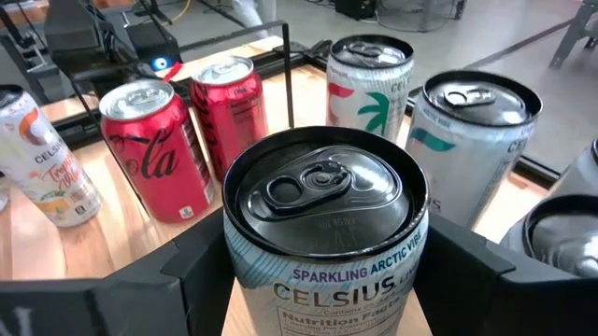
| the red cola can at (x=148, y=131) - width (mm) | 59 |
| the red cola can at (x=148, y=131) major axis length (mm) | 126 |
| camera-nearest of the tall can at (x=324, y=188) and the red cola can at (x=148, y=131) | tall can |
